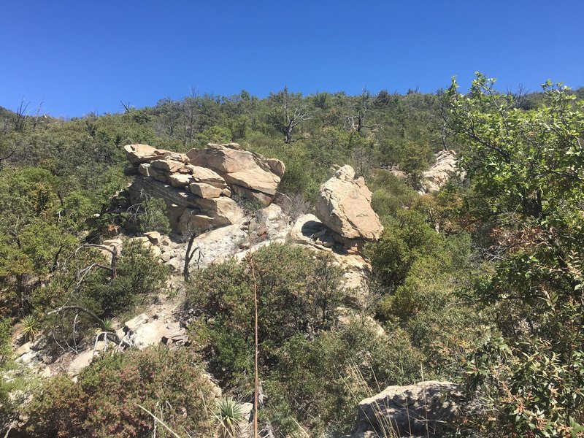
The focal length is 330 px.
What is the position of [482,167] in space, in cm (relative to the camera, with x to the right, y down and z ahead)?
(294, -79, 501)

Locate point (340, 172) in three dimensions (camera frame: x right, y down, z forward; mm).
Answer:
(2664, -2544, 17859)

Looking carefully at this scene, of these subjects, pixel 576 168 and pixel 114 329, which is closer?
pixel 576 168

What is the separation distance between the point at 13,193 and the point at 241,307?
14.4m

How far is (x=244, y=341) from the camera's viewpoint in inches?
380

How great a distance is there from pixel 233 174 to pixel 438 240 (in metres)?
12.1

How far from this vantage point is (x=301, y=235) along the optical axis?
16156 mm

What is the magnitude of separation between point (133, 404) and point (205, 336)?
322cm

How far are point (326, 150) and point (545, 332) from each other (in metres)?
27.7

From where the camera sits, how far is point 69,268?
44.3ft

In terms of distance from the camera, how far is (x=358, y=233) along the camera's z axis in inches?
595

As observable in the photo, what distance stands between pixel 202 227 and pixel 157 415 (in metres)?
13.2

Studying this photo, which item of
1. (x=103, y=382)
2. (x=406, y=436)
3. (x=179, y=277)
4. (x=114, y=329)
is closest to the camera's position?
(x=406, y=436)

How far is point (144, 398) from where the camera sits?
6859mm

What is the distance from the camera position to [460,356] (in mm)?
3205

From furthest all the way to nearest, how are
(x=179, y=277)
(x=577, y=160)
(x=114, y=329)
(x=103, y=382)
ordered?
(x=179, y=277)
(x=114, y=329)
(x=103, y=382)
(x=577, y=160)

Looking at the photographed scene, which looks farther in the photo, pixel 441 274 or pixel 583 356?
pixel 441 274

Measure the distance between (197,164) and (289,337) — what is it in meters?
14.1

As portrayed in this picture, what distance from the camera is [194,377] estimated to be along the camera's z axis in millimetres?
7543

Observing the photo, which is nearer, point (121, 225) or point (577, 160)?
point (577, 160)

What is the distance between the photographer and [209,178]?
19312mm

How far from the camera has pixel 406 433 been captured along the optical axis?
15.9 ft

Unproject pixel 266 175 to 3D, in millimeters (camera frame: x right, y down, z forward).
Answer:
(-1595, -2750, 20609)
